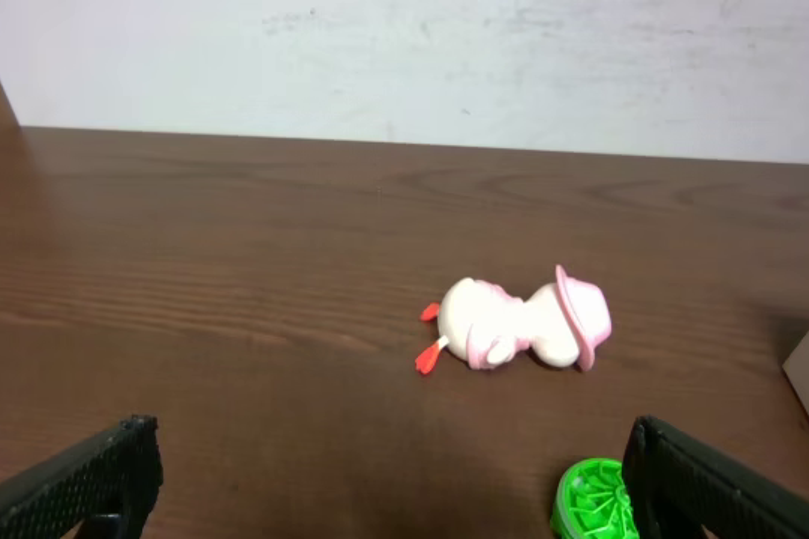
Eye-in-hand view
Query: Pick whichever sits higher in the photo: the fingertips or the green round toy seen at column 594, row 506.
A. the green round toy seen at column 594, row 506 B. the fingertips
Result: B
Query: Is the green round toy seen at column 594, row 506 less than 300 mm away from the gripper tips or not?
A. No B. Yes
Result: B
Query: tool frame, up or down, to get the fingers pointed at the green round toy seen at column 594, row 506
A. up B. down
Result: B
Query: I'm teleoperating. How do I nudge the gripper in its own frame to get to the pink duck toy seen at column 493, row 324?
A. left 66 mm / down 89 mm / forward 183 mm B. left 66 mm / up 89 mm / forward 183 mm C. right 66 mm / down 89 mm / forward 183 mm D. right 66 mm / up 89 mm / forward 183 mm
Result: C
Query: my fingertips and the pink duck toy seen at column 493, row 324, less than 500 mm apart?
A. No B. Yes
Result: B
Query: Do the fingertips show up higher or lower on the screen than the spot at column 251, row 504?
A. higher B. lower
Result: A
